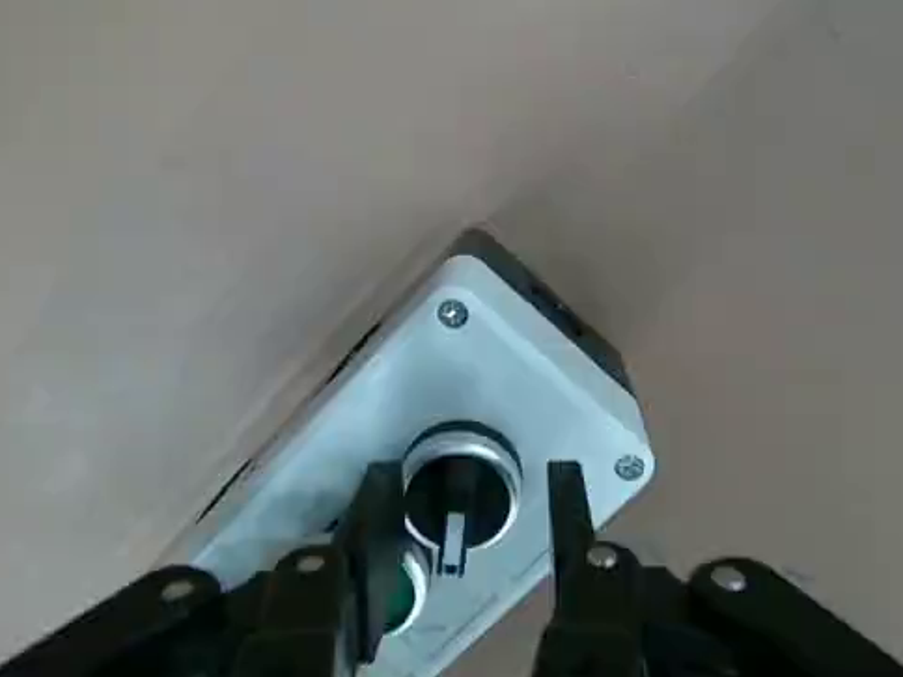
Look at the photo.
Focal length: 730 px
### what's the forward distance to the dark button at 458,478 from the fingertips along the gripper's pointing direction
The dark button at 458,478: 0.6 cm.

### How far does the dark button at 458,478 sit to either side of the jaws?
Looks like 0.5 cm to the left.

